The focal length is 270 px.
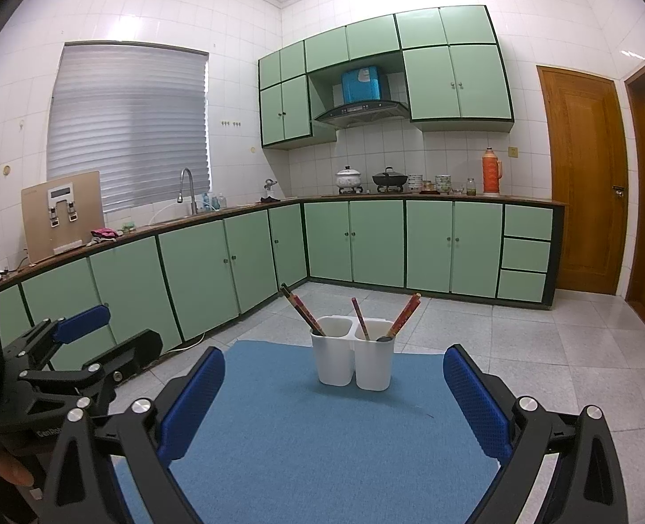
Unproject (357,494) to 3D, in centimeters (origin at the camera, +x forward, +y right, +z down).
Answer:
(25.9, 4.2, 30.6)

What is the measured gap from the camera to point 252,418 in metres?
0.417

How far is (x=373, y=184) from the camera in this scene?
2557 millimetres

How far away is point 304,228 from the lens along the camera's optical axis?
2.474 m

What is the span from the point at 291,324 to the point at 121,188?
158.4 cm

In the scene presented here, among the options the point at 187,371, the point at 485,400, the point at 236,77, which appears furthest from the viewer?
the point at 236,77

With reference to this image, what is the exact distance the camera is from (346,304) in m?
2.036

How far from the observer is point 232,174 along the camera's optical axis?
237.3 centimetres

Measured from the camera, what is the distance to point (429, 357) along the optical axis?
54.4 centimetres

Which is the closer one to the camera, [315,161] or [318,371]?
[318,371]

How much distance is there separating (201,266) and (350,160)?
5.864 feet

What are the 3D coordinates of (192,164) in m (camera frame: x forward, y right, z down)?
(1.997, -1.093, -0.817)

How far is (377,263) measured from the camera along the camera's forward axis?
217.4cm

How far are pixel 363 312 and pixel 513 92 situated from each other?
2.288m

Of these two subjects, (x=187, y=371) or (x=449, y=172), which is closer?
(x=187, y=371)

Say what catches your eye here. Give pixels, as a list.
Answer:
- brown board (60, 213)

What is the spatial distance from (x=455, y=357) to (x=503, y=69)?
87.13 inches

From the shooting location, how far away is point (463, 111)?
1545 millimetres
